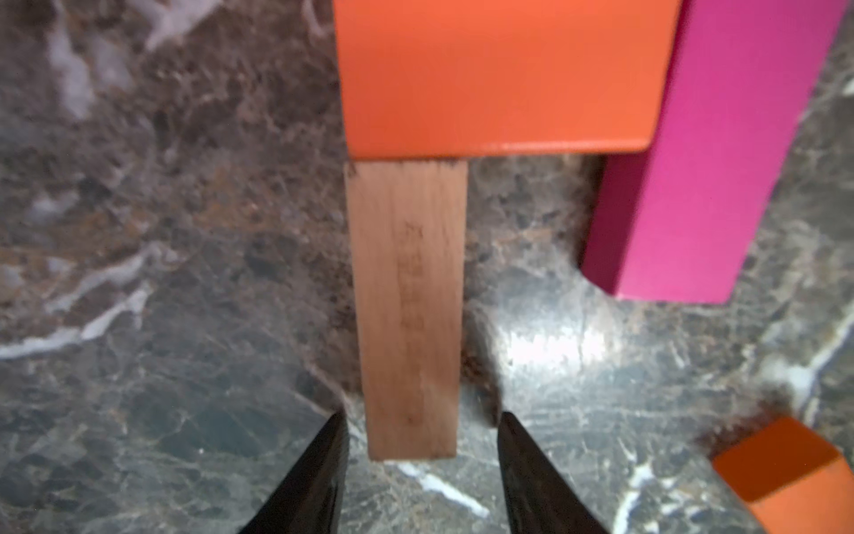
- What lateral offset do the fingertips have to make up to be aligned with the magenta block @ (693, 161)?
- 5.5 centimeters to the right
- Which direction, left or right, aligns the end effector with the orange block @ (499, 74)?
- right
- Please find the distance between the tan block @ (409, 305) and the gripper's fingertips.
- about 4.9 centimeters
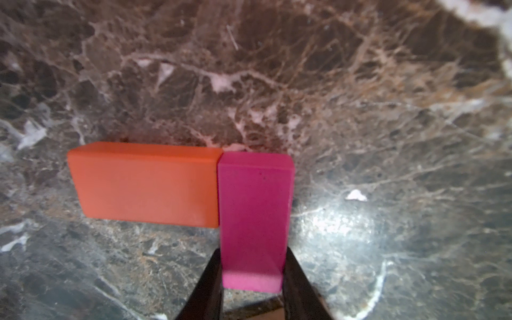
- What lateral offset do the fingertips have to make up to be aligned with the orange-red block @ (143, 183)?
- 4.3 centimeters to the left
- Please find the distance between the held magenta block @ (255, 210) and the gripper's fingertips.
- about 3.9 centimeters
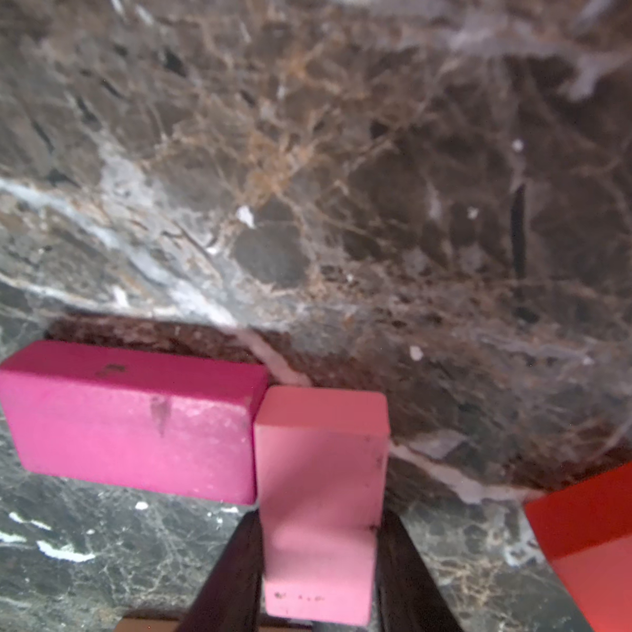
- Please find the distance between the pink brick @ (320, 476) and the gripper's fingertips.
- about 2.6 centimeters
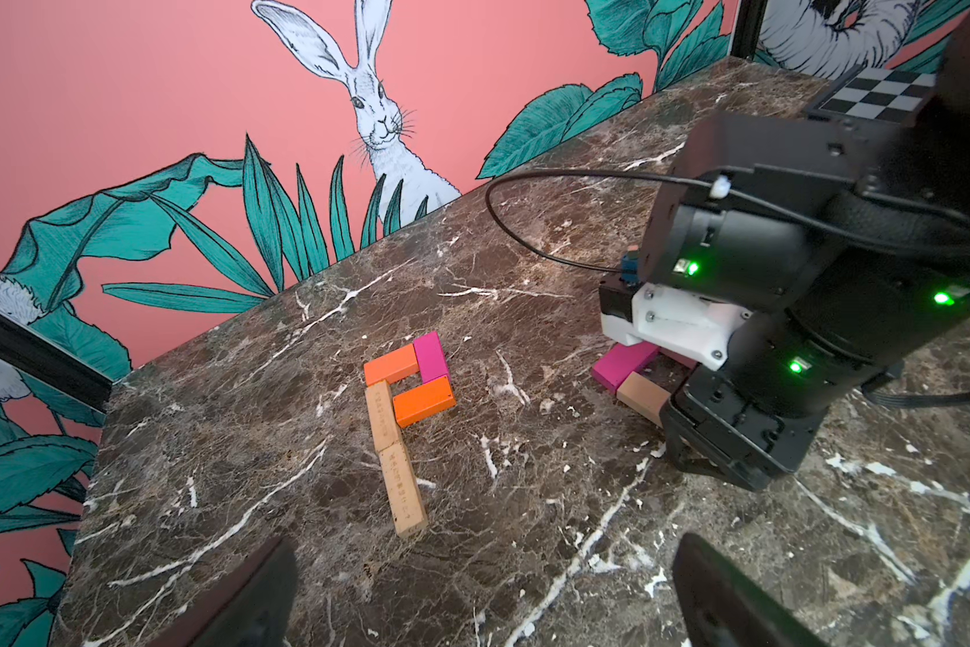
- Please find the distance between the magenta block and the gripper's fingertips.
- about 33.0 centimeters
